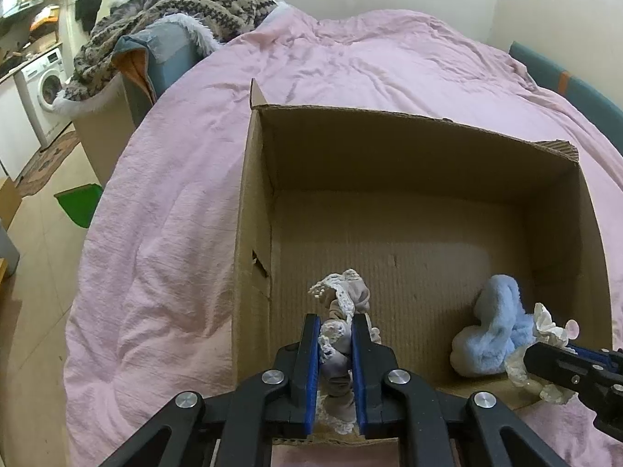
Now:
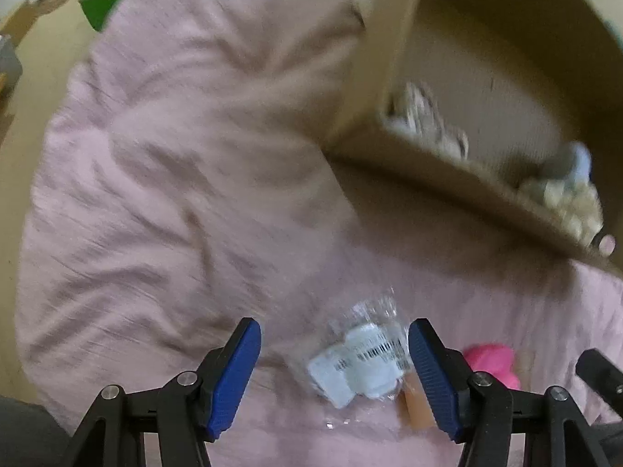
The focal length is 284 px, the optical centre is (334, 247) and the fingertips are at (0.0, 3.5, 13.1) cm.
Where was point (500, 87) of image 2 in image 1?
[406, 254]
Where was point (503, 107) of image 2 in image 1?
[414, 273]
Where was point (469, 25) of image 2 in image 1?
[358, 206]
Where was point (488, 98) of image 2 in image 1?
[395, 275]
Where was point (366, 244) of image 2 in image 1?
[311, 460]
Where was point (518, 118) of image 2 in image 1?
[435, 273]
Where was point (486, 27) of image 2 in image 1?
[376, 195]
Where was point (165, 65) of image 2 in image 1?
[131, 333]
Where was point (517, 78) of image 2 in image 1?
[426, 225]
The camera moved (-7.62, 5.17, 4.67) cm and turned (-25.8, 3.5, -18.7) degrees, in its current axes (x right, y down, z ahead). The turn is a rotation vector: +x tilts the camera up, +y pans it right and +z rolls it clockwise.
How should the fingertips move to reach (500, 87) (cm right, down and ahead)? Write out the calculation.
Same point in image 1: (406, 254)
Lens distortion: too large to triangulate
Depth by eye ≈ 17.4 cm
Right of the camera ≈ 13.4 cm
Down from the camera ≈ -13.0 cm
From the fingertips = (right, down, depth) - fingertips = (13.4, -13.0, 17.4) - (0.0, 3.5, 13.1) = (13.4, -16.5, 4.3) cm
Between the fingers? no
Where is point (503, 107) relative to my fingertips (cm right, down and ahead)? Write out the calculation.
Same point in image 1: (414, 273)
Lens distortion: too large to triangulate
Depth by eye ≈ 17.8 cm
Right of the camera ≈ 13.6 cm
Down from the camera ≈ -11.3 cm
From the fingertips = (right, down, depth) - fingertips = (13.6, -11.3, 17.8) - (0.0, 3.5, 13.1) = (13.6, -14.8, 4.7) cm
Between the fingers? no
